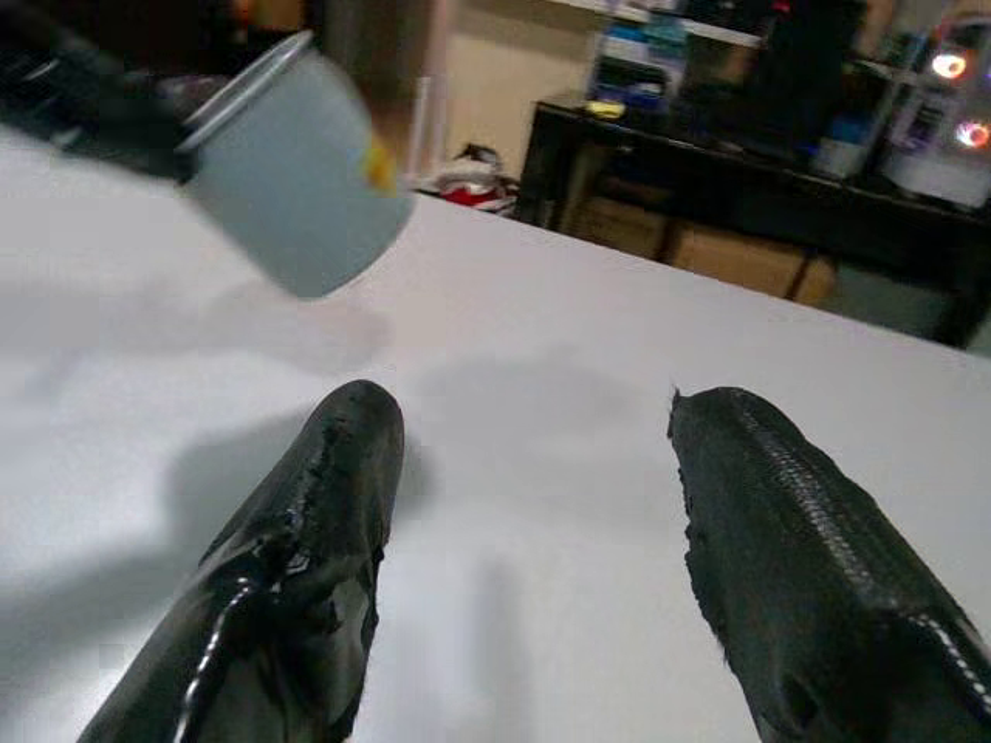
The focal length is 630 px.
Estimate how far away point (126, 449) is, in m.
0.269
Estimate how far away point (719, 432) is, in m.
0.080
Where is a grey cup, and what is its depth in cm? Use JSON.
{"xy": [296, 166], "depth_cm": 24.1}
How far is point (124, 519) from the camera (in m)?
0.239
